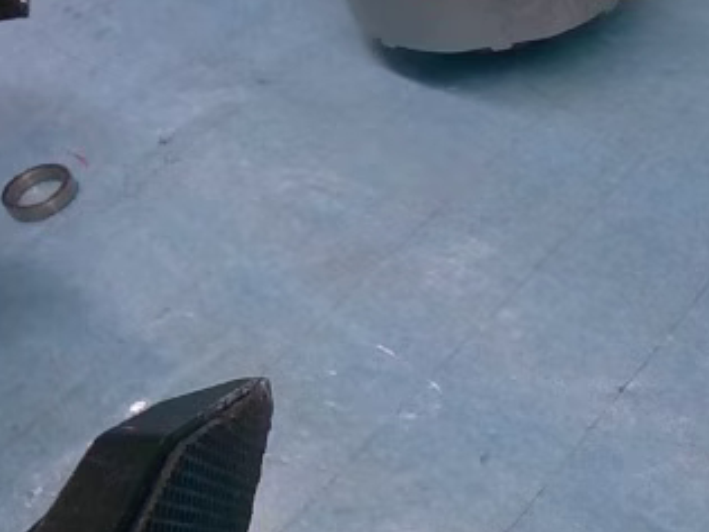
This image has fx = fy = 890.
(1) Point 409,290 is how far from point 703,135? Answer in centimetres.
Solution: 9.2 cm
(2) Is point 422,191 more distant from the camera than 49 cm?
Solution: nope
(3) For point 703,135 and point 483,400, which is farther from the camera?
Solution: point 703,135
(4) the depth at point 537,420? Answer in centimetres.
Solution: 18.4 cm
